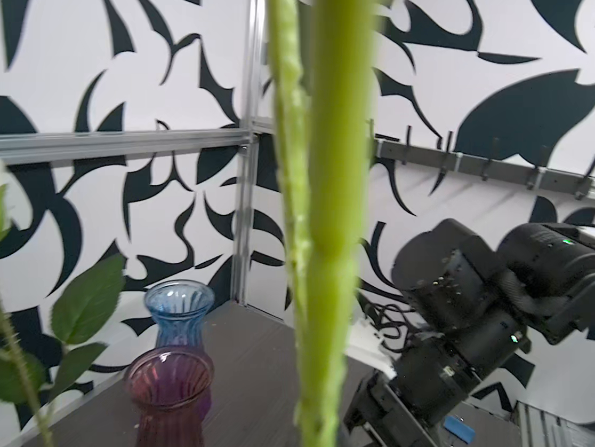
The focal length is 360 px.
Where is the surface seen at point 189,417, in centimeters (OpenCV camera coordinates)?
(-12.3, 21.0, 40.9)

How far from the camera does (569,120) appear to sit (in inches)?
23.57

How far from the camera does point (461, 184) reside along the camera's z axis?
0.70 m

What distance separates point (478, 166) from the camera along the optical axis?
656mm

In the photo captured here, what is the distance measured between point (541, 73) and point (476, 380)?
21.93 inches

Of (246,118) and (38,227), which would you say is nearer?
(38,227)

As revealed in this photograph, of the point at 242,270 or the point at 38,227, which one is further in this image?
the point at 242,270

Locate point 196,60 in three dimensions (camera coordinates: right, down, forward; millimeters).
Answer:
(-196, -299, 735)

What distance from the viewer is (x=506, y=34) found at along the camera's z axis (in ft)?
2.04

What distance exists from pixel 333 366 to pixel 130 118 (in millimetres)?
668

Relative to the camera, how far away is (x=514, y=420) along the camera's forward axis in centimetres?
71.1

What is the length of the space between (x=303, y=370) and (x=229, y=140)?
2.653 feet

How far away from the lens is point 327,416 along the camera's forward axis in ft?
0.21

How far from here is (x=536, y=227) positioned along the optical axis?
29.8 centimetres

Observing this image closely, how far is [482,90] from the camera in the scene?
0.66 meters

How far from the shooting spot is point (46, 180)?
545 millimetres

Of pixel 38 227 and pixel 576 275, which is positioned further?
pixel 38 227

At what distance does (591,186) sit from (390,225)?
0.36 m

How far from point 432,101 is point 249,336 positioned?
0.62 m

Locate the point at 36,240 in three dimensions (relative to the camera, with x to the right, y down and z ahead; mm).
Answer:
(-386, 25, 551)

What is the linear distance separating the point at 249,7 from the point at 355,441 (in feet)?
2.71

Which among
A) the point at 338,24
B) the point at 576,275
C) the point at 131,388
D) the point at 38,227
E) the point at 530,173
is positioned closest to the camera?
the point at 338,24

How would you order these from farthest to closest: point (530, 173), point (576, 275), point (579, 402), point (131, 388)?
point (579, 402) → point (530, 173) → point (131, 388) → point (576, 275)
